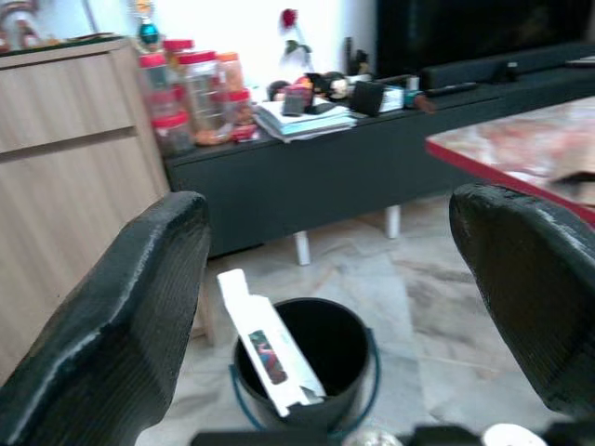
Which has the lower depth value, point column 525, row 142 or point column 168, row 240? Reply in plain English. Looking at point column 525, row 142 and point column 168, row 240, the camera sits closer to point column 168, row 240.
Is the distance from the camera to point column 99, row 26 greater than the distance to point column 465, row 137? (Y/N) Y
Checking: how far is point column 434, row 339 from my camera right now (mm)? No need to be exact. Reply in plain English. Point column 434, row 339 appears at a camera distance of 1097 mm.
